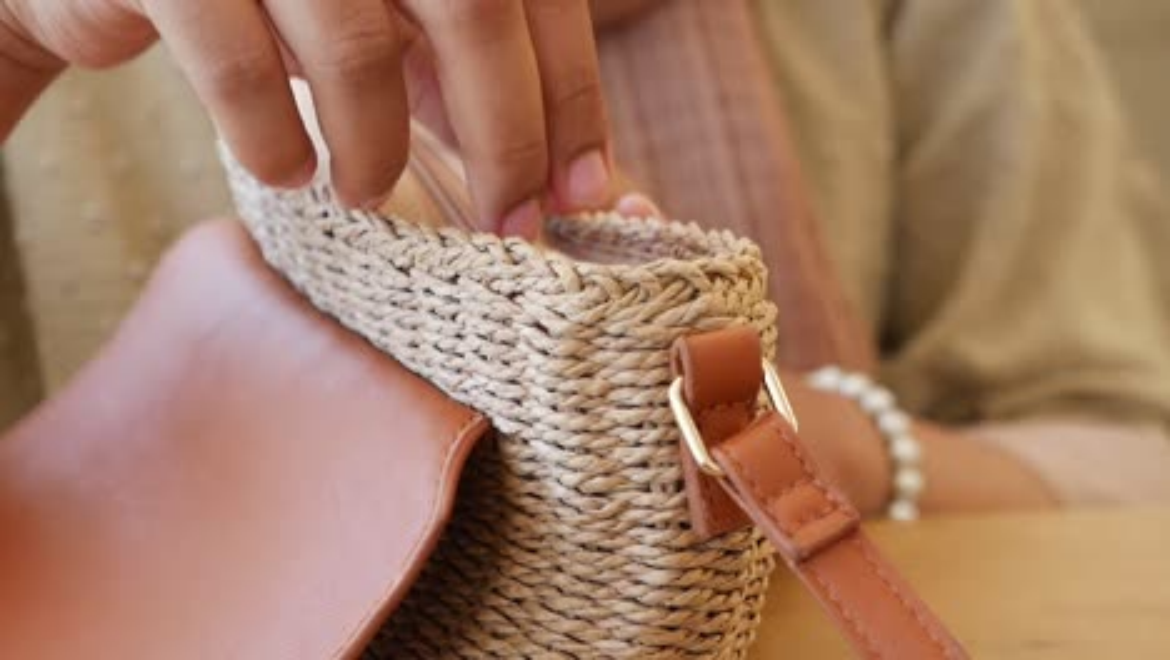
Prompt: At what distance from the camera does the tan leather tab at (x=716, y=413) appear in meters? Format: JSON
Response: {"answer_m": 0.442}

Prompt: Could you tell me the width of the gold buckle at (x=698, y=436) in meters? Format: JSON
Response: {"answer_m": 0.022}

Prompt: How long is the tan leather tab at (x=716, y=413) please in meters? Format: JSON
Response: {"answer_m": 0.040}

